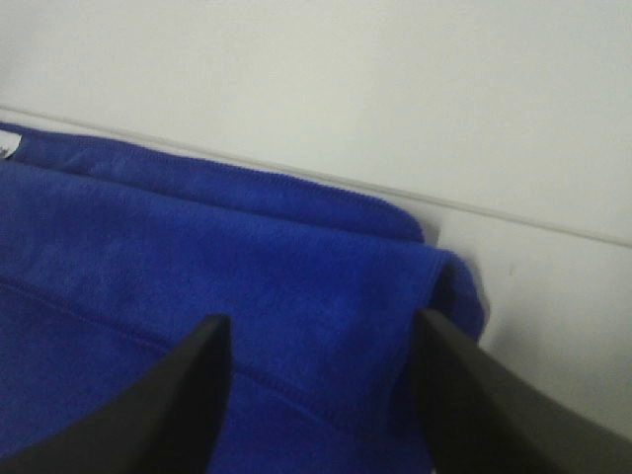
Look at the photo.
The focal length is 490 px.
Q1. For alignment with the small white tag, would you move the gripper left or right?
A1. left

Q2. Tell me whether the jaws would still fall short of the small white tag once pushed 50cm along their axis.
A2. no

